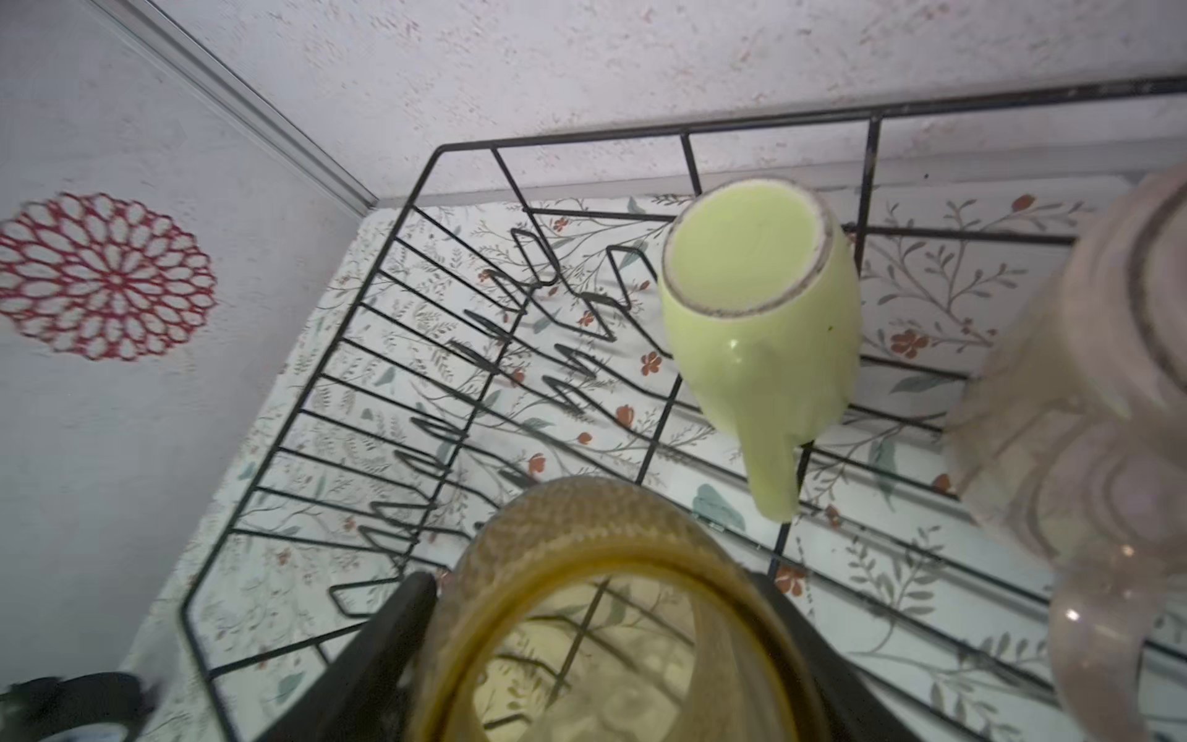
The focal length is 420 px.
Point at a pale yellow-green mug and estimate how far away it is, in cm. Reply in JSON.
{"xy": [758, 308], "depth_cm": 13.4}
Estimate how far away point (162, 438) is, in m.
0.516
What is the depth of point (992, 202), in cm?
23.0
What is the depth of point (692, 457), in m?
0.254
